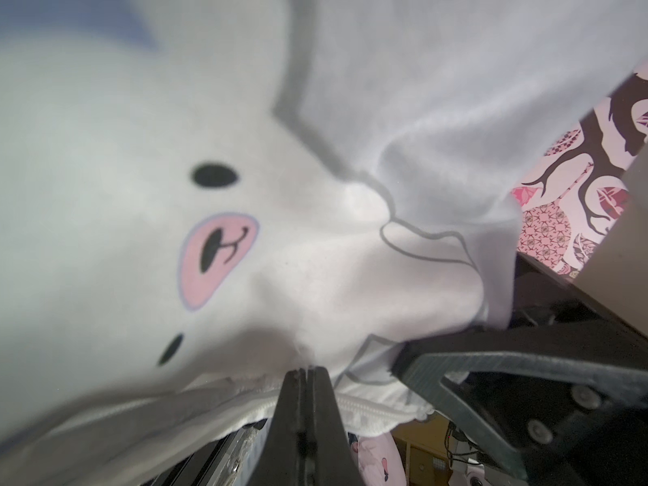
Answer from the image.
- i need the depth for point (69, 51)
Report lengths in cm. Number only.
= 3.4
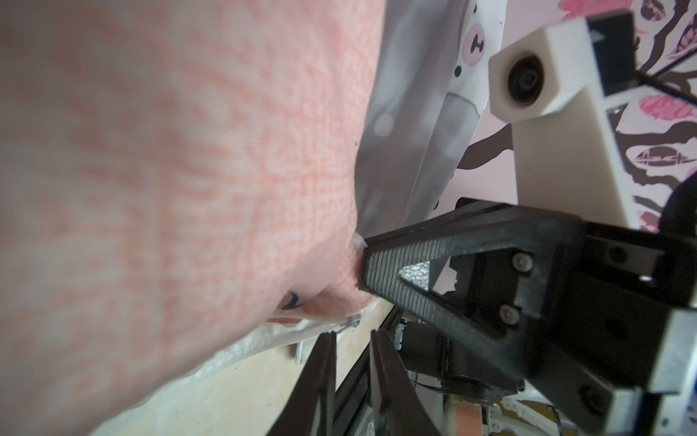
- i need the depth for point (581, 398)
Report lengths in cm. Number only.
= 8.6
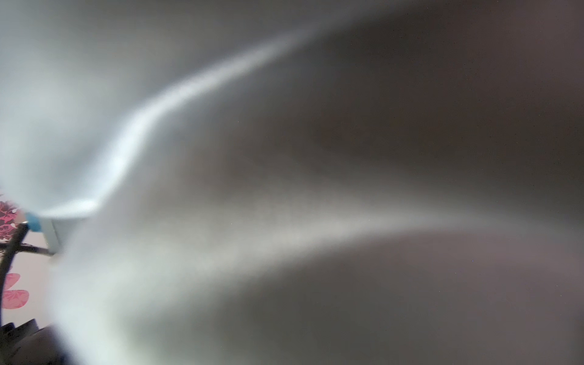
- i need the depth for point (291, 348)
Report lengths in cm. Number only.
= 9.1
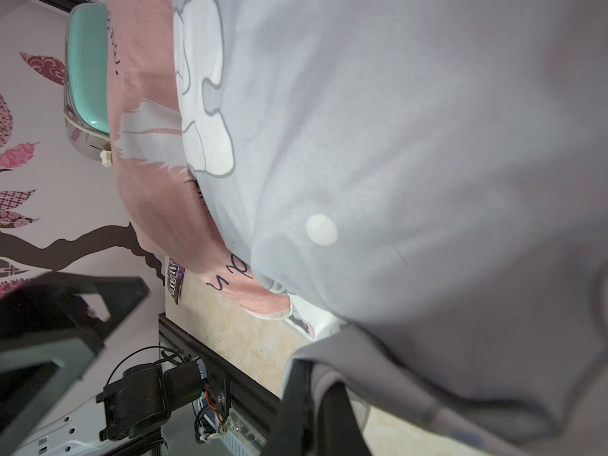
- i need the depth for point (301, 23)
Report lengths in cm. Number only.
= 7.7
